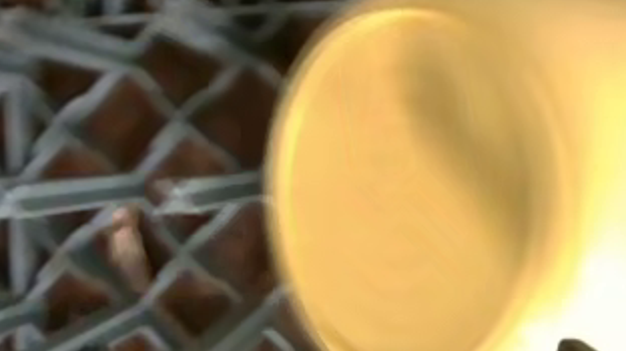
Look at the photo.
is pixel (99, 145) nearer to camera compared to pixel (554, 173)
A: No B: Yes
A: No
is pixel (275, 259) nearer to camera compared to pixel (486, 249)
A: No B: Yes
A: No
Is pixel (291, 77) less than 500 millimeters out from the lens?
A: No B: Yes
B: Yes
From this vantage point, how far off is pixel (141, 283)?
A: 560 millimeters B: 285 millimeters
B: 285 millimeters
How far is it from pixel (123, 209) over to pixel (554, 173)?
A: 211 millimeters B: 420 millimeters
A: 211 millimeters
Work out how far pixel (123, 209) is from the camera's viewpoint.
A: 83 millimeters B: 153 millimeters C: 283 millimeters D: 45 millimeters
C: 283 millimeters
Between pixel (99, 145) and pixel (486, 249), what's the distance?
A: 208 millimeters B: 130 millimeters C: 331 millimeters D: 527 millimeters
A: 208 millimeters
